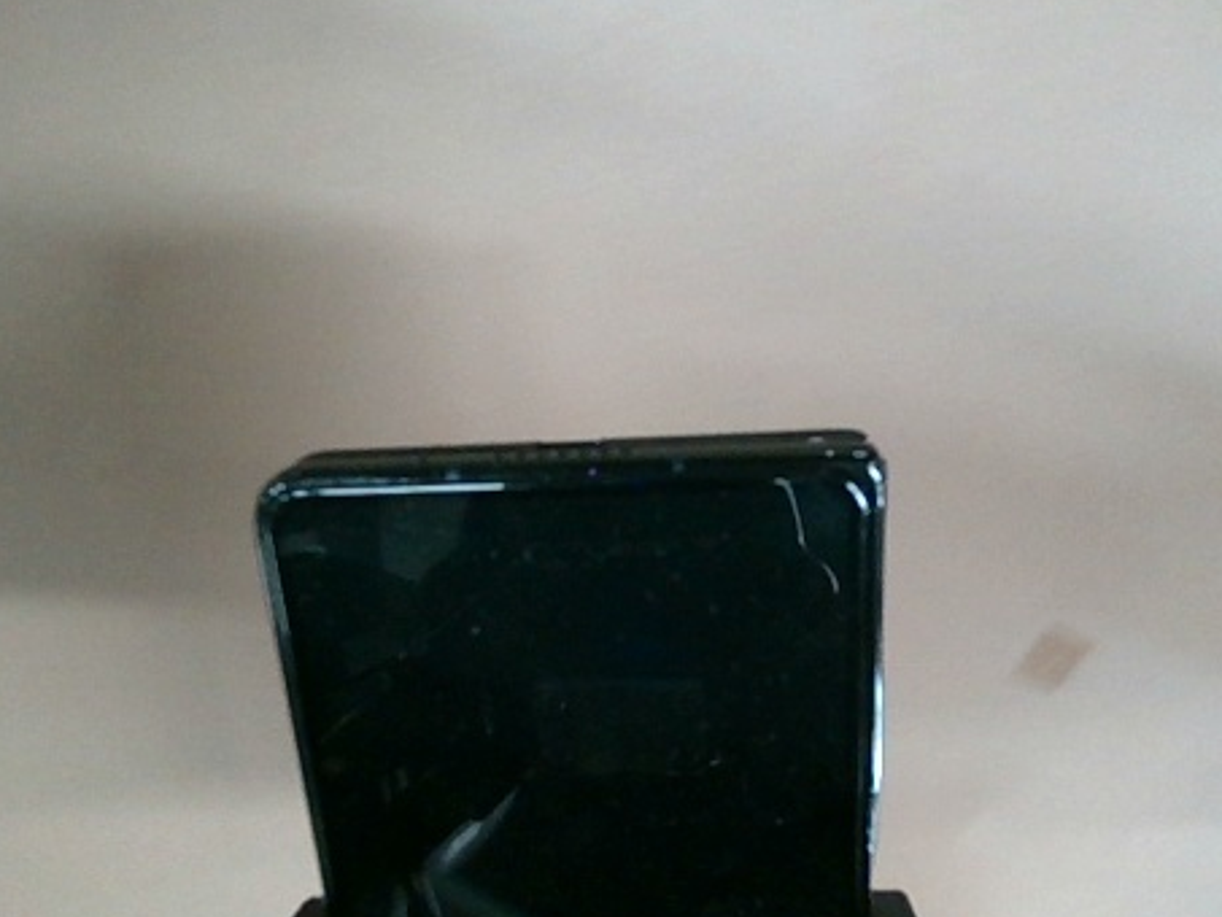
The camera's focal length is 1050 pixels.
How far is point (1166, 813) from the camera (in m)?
0.504
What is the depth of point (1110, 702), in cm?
44.3
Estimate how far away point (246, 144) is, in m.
0.229
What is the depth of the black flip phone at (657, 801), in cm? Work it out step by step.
Actual size ≈ 6.9 cm
Opposite edges: (311, 801), (872, 801)
Apparent size = 872 - 311 = 561 px
Distance from the camera = focal length × actual size / apparent size = 1050 × 6.9 / 561 = 12.9 cm
